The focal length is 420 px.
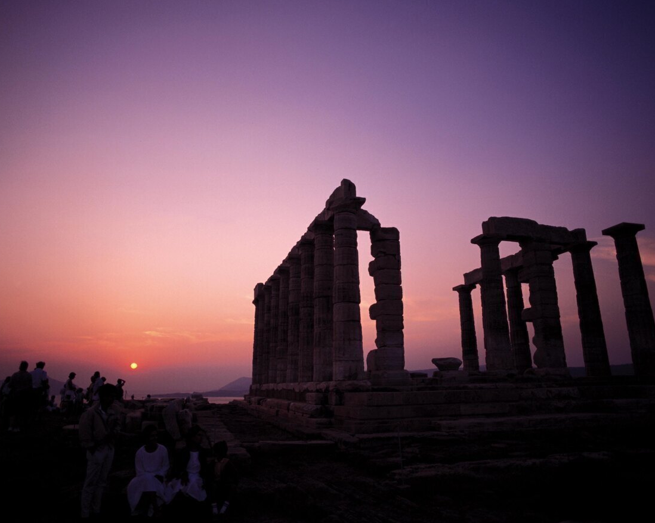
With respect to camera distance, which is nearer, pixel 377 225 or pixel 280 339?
pixel 377 225

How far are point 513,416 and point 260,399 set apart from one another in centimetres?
1676

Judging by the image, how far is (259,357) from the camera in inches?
1343

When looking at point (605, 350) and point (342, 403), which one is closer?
point (342, 403)

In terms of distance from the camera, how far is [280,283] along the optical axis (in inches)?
1157

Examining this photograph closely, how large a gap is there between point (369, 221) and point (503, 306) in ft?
31.1

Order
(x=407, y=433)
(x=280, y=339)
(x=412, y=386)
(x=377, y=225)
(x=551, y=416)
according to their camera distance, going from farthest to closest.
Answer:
1. (x=280, y=339)
2. (x=377, y=225)
3. (x=412, y=386)
4. (x=551, y=416)
5. (x=407, y=433)

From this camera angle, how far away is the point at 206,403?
1038 inches

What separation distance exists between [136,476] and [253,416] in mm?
18714

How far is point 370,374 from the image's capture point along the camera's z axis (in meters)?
16.9

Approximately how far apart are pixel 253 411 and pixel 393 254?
14.4 meters

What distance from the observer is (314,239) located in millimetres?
21899

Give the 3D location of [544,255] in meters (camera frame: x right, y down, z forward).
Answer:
(11.45, -0.30, 22.28)

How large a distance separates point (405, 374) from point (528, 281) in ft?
40.0

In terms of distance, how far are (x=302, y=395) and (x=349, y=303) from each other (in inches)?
191

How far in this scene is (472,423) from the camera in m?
11.4

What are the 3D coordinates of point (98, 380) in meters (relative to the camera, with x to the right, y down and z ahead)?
(-10.17, 5.27, 18.38)

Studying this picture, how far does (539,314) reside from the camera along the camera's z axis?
21830 millimetres

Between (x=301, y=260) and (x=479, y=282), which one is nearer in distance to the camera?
(x=301, y=260)

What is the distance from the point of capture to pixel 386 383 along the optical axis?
52.0ft

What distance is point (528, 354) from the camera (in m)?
26.2

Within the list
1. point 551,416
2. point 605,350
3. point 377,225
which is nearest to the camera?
point 551,416

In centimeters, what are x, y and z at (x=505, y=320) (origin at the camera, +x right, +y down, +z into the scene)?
(941, 313, 2232)
